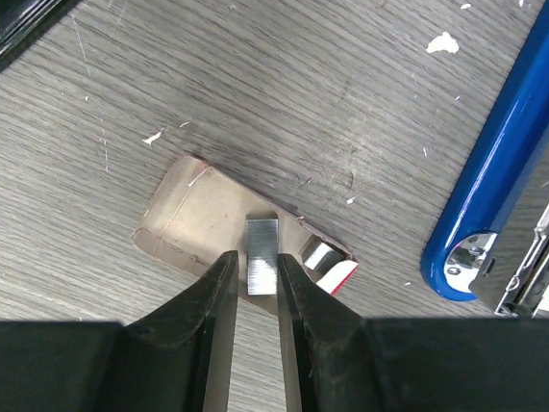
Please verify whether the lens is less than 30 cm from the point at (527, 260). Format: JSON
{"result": true}
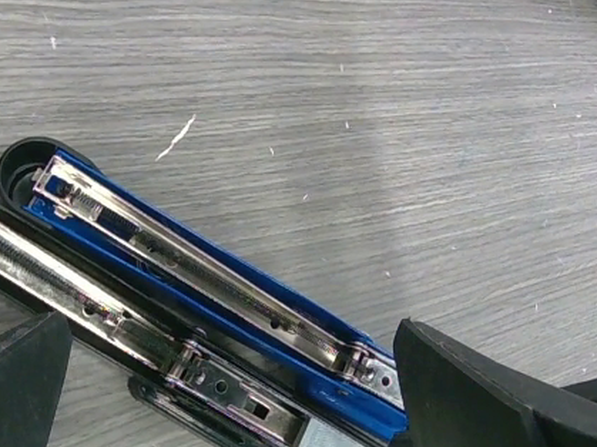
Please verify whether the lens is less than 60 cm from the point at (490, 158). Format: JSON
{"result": true}
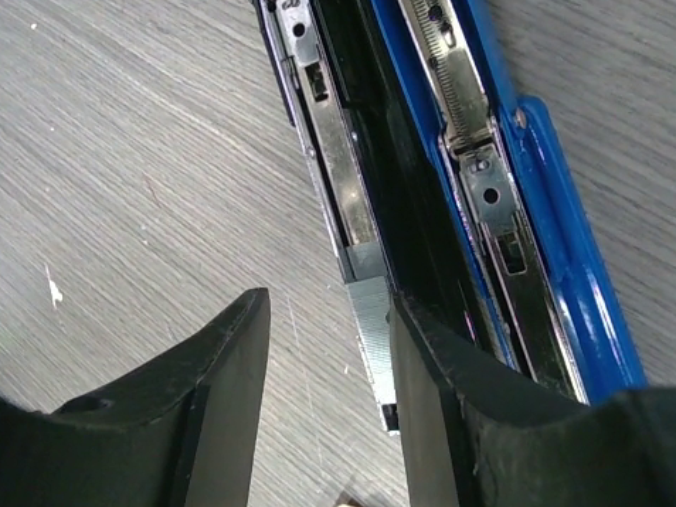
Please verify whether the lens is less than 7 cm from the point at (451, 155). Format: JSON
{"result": false}
